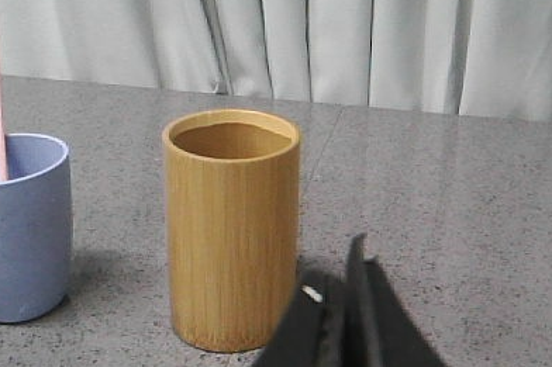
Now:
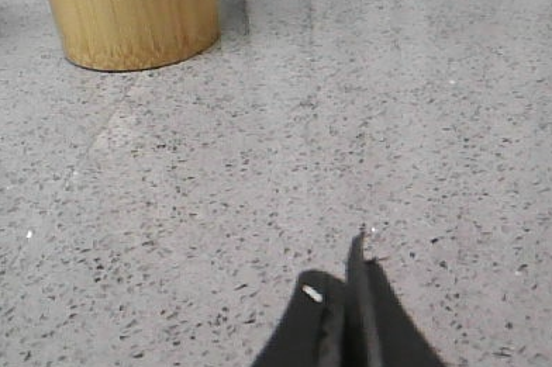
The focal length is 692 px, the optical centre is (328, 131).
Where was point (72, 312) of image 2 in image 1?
out of view
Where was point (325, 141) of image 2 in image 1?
out of view
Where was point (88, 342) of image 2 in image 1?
out of view
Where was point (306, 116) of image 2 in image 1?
out of view
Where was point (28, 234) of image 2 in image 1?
out of view
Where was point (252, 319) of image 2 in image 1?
out of view
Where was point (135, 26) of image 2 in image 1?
[234, 321]
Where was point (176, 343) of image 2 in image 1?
out of view
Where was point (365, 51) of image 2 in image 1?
hidden
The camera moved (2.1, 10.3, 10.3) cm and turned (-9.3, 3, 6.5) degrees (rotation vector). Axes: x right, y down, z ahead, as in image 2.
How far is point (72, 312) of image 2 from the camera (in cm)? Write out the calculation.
In image 1: out of view, so can't triangulate
Estimated depth ≈ 20.3 cm
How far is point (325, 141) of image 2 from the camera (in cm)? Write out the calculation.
In image 1: out of view, so can't triangulate
Estimated depth ≈ 27.6 cm
